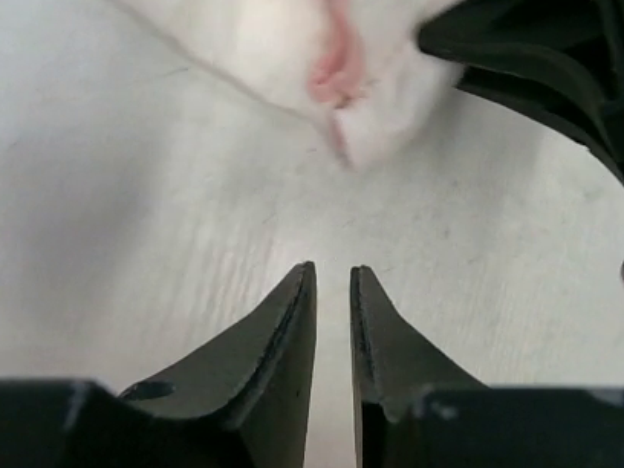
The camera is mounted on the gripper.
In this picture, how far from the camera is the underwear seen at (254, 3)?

Somewhere near 233 mm.

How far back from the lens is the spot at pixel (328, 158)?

Approximately 255 mm.

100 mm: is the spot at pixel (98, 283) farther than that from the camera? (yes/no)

yes

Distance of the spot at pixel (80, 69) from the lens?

The depth is 212 mm.

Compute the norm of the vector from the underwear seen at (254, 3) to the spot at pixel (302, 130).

Approximately 53 mm.

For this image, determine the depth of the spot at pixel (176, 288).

236 mm or so.

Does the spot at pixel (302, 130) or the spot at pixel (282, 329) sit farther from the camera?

I think the spot at pixel (302, 130).

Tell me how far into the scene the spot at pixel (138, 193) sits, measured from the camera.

Somewhere near 226 mm.

